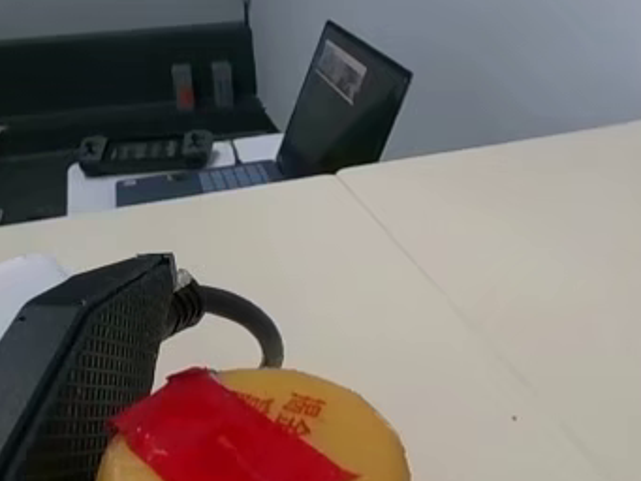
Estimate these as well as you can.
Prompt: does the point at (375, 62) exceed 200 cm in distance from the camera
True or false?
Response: false

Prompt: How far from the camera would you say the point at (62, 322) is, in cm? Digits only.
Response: 8

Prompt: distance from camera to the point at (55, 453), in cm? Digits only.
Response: 7

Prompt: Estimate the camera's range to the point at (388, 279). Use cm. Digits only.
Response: 52

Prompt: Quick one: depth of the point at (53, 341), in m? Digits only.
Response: 0.07

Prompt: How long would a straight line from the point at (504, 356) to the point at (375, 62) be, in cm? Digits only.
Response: 54

